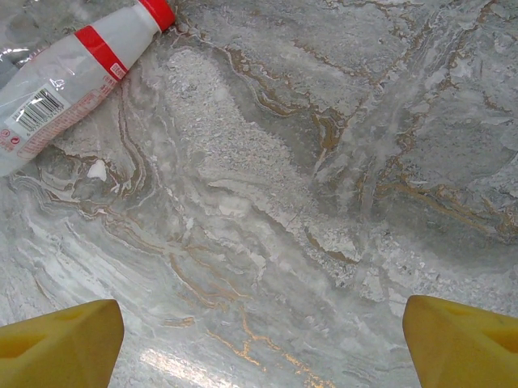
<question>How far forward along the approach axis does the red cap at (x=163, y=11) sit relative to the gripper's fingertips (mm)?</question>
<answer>232 mm</answer>
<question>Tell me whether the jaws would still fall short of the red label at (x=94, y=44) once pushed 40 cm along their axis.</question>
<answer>no</answer>
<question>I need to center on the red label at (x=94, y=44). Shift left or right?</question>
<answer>left</answer>
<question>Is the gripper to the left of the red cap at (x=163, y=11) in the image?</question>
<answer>no</answer>
